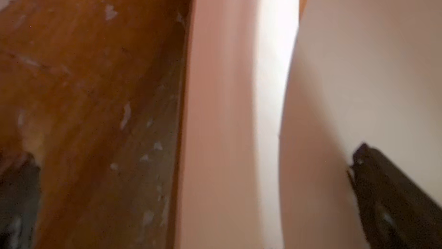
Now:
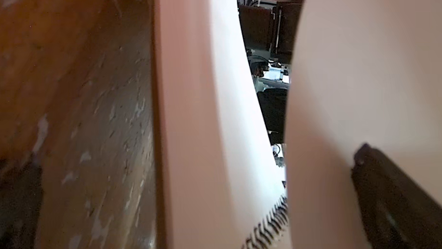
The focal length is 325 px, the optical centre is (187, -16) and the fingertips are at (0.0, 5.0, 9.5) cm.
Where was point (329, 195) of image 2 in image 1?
[327, 194]
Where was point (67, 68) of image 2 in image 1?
[146, 70]
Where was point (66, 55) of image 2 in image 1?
[145, 60]
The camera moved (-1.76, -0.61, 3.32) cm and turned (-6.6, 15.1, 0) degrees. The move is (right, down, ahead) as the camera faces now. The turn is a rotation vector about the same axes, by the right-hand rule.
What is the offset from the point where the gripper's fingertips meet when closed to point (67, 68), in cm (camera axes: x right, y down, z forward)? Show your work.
Same point in image 1: (146, 70)
Lens distortion: small
Corrected for the turn = (146, 70) rotated by (6.6, -15.1, 0) degrees = (56, 35)
Disparity in y = 35 - 68 = -33 px
Pixels from centre = 35 - (-16) = 51 px
Depth = (focal length * move down - pixels from centre * move ahead) / disparity = (325 * (-0.61) - 51 * 3.32) / (-33) = (-198.25 - 169.32) / (-33) = -367.57 / (-33) = 11.1 cm
Right of the camera ≈ -4.1 cm
Down from the camera ≈ 2.7 cm
From the fingertips = (right, down, depth) - fingertips = (-4.1, 2.7, 11.1) - (0.0, 5.0, 9.5) = (-4.1, -2.3, 1.6) cm
Is that point where the fingertips would close? no
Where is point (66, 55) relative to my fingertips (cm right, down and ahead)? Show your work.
Same point in image 1: (145, 60)
Lens distortion: small
Corrected for the turn = (145, 60) rotated by (6.6, -15.1, 0) degrees = (54, 25)
Disparity in y = 25 - 55 = -30 px
Pixels from centre = 25 - (-16) = 41 px
Depth = (focal length * move down - pixels from centre * move ahead) / disparity = (325 * (-0.61) - 41 * 3.32) / (-30) = (-198.25 - 136.12) / (-30) = -334.37 / (-30) = 11.1 cm
Right of the camera = (x - centre x) * depth / focal length = (66 - 187) * 11.1 / 325 = -4.1 cm
Down from the camera = (y - centre y) * depth / focal length = (55 - (-16)) * 11.1 / 325 = 2.4 cm
From the fingertips = (right, down, depth) - fingertips = (-4.1, 2.4, 11.1) - (0.0, 5.0, 9.5) = (-4.1, -2.6, 1.6) cm
Is that point where the fingertips would close? no
